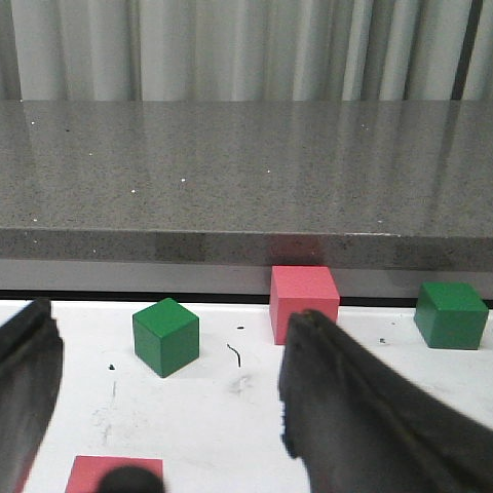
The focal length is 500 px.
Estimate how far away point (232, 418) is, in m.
0.44
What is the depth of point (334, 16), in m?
1.07
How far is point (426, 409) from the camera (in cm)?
7.5
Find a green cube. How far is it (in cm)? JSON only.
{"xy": [165, 335], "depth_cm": 46.6}
